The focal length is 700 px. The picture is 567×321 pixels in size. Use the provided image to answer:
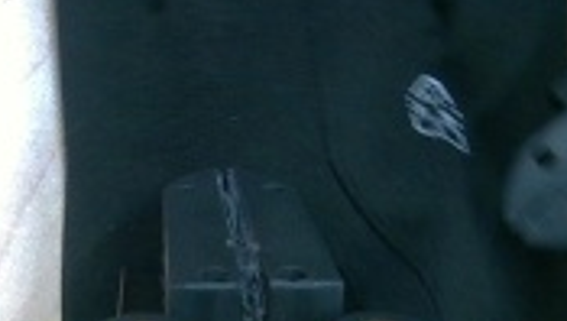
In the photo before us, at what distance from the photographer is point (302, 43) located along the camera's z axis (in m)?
0.132

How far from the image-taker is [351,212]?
11.5 cm

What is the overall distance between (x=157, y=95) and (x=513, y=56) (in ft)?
0.234

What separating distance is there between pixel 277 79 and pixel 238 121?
0.038ft

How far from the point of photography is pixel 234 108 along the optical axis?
121 millimetres

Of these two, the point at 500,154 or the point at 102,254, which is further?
the point at 500,154

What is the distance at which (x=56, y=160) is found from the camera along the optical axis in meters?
0.118

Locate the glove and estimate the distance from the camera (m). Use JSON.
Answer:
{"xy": [296, 30], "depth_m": 0.133}

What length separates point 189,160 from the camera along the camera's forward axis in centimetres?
11.3

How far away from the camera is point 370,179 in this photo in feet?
0.389

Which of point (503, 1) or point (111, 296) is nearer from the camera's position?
point (111, 296)

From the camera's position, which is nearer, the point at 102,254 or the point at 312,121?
the point at 102,254

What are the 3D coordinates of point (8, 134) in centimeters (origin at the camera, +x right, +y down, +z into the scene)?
(-5.0, -0.5, 12.3)

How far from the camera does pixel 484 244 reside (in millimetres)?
114

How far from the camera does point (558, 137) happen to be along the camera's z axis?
11.3 centimetres

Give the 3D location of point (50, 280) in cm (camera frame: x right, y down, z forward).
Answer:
(-3.7, 1.9, 10.7)

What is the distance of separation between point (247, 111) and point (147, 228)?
0.097ft

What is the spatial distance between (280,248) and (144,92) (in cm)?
4.2
